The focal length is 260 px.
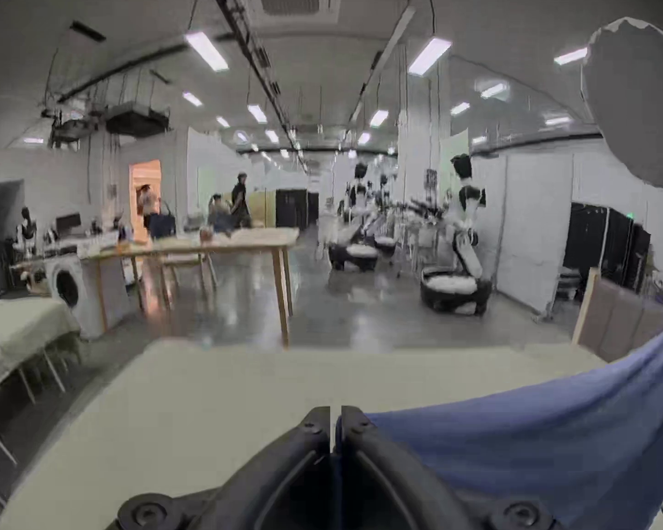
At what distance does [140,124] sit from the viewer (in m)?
4.597

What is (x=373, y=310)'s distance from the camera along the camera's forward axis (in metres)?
2.490

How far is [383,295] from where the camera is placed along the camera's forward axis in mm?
2896

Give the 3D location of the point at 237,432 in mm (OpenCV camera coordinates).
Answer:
(-238, 410, 528)

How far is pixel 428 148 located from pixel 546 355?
5418 millimetres

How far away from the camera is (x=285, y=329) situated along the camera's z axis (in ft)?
5.684

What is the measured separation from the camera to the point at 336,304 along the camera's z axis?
104.77 inches

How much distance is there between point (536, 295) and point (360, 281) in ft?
7.189

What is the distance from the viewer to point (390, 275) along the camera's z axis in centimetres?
362.2

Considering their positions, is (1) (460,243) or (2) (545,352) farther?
(1) (460,243)

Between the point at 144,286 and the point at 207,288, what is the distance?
103.8 centimetres

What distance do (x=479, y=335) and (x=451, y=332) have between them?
259 millimetres

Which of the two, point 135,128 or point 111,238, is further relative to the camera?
point 135,128

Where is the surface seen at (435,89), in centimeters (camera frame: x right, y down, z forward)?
(230.2, -406.9, 482.6)

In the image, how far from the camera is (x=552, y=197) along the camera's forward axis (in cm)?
205.1

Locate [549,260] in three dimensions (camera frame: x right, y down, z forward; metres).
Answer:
(2.293, -0.118, 2.125)

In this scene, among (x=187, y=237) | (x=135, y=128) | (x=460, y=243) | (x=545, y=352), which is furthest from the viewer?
(x=135, y=128)

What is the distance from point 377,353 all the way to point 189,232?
5.336 ft

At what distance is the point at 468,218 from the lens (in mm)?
2122

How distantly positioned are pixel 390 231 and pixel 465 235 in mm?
2616

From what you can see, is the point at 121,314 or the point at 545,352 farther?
the point at 121,314

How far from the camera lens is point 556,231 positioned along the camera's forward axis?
202.9 cm

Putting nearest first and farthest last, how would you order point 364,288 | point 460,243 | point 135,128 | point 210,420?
point 210,420, point 460,243, point 364,288, point 135,128
